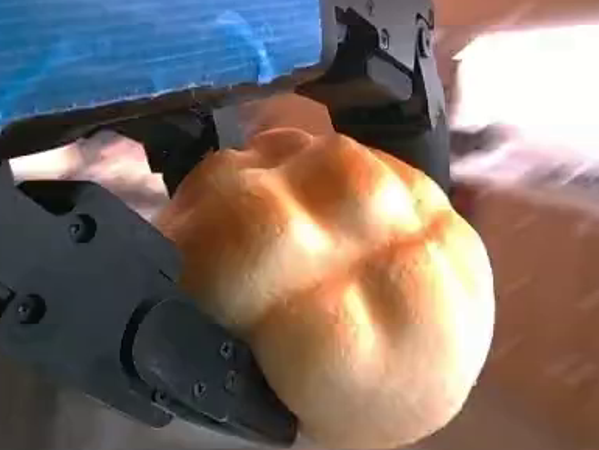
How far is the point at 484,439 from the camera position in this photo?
2.002 m

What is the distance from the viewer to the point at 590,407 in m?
1.941

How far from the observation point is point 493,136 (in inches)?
114.42

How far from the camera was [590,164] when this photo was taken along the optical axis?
7.828 ft

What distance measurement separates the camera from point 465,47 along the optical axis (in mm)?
2911

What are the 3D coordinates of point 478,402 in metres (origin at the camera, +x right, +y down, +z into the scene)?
(0.673, 0.663, 2.314)

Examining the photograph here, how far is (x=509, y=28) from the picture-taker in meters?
2.529

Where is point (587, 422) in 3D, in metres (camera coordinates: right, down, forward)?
(0.917, 0.628, 1.948)

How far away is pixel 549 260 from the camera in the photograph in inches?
84.88

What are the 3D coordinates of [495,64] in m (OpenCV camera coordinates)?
(0.962, -0.786, 2.907)

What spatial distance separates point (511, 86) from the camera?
2.808 m

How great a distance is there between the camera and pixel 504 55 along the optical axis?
2840 millimetres
